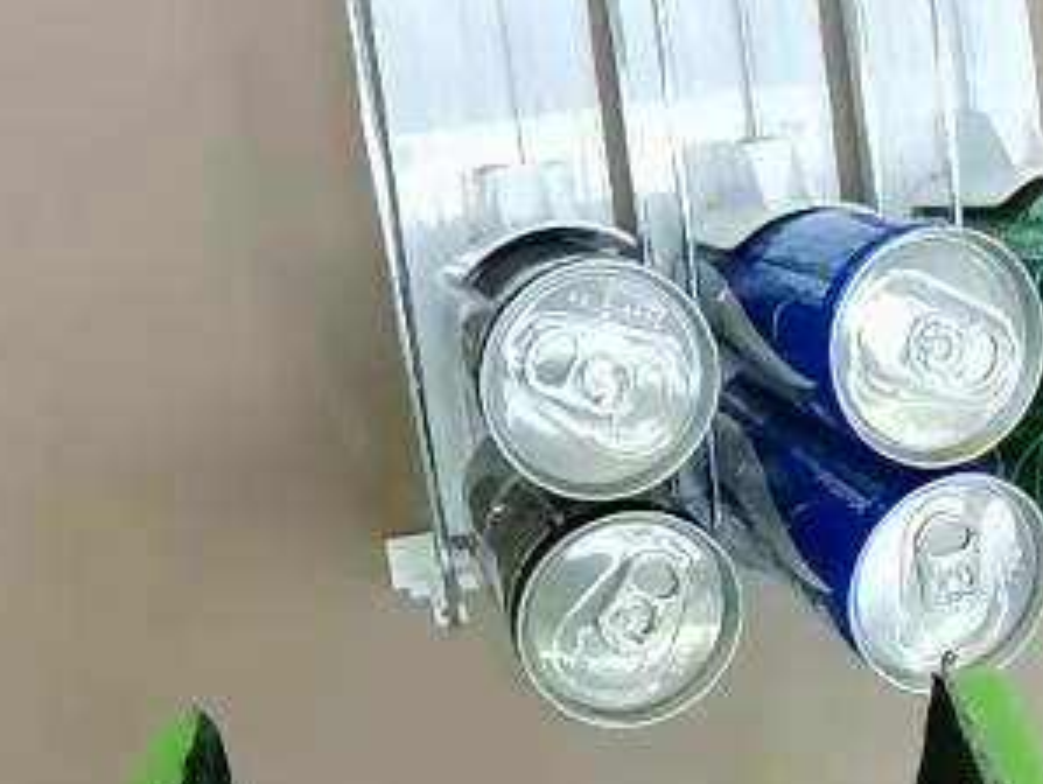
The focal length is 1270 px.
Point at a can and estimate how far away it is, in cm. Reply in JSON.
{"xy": [897, 327], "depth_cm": 25.6}
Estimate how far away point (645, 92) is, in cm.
37.6
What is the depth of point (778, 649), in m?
0.420
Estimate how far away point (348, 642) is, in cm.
40.4
